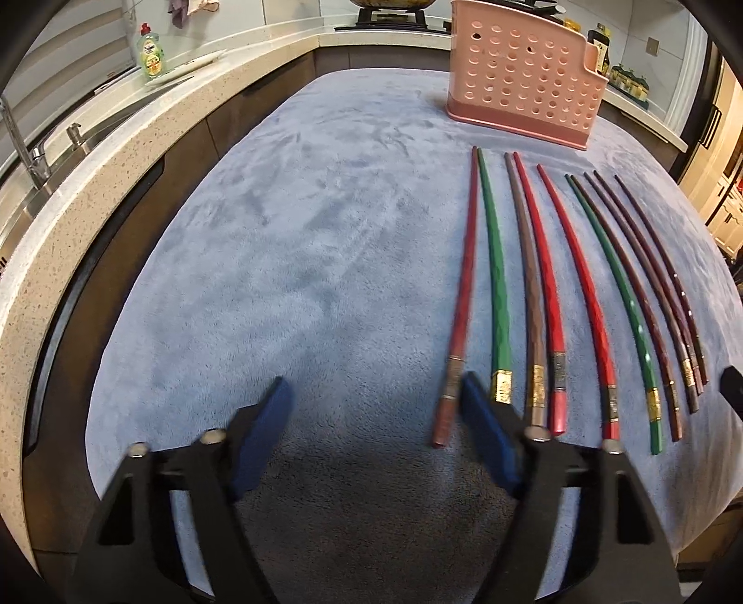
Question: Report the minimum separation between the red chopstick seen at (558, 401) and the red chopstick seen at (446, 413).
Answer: 2.7 centimetres.

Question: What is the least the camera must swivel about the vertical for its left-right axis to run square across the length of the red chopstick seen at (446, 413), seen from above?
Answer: 18°.

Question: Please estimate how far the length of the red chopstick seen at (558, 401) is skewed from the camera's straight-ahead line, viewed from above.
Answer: 10°.

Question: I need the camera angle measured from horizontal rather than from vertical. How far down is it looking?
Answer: 59°.

